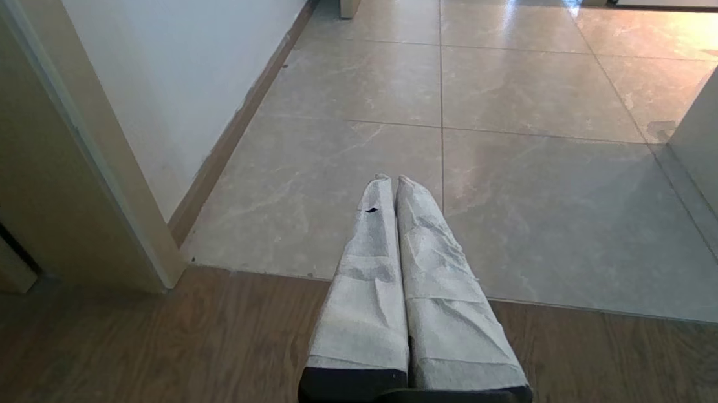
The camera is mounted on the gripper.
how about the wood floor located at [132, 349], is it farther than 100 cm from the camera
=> No
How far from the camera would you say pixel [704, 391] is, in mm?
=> Approx. 733 mm
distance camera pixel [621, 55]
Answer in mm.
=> Approx. 1697 mm
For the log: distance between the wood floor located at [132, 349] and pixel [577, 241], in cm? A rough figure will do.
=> Approx. 97 cm
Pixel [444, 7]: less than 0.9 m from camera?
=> No
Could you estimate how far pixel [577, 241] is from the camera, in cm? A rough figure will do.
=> Approx. 98 cm
